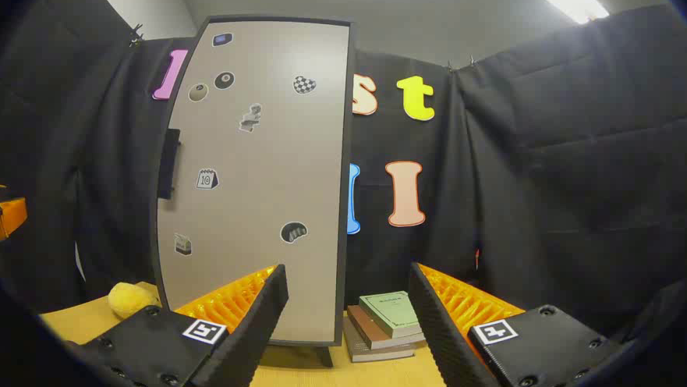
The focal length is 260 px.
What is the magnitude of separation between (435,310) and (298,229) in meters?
0.35

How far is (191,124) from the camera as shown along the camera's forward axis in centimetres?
40.3

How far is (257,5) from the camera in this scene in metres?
1.60

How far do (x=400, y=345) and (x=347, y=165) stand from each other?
1.952 feet

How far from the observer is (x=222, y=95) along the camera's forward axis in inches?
16.26

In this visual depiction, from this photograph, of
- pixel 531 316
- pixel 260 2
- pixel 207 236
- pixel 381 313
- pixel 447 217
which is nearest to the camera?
pixel 531 316

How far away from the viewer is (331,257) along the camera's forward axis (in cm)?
43.6

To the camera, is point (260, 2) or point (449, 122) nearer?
point (449, 122)

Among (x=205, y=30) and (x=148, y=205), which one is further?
(x=148, y=205)

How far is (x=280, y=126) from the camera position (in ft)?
1.41

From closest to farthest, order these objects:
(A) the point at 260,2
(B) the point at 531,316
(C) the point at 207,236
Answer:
1. (B) the point at 531,316
2. (C) the point at 207,236
3. (A) the point at 260,2

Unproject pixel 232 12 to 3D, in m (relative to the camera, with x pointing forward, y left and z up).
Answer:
(1.600, 1.098, 1.915)

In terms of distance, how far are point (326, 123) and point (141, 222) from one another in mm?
937

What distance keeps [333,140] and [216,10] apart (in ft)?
7.94

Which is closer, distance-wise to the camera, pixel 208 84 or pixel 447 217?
pixel 208 84

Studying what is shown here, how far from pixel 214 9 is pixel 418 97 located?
7.165 feet

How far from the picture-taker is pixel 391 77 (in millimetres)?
1039

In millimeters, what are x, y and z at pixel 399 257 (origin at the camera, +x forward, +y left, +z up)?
(1022, -237, -314)

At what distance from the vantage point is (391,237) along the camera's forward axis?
101.8 centimetres

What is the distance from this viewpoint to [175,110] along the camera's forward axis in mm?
396

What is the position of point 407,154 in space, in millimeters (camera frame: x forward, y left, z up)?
(1021, -273, 186)

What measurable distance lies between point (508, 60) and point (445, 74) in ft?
1.22

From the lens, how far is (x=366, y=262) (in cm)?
102.7
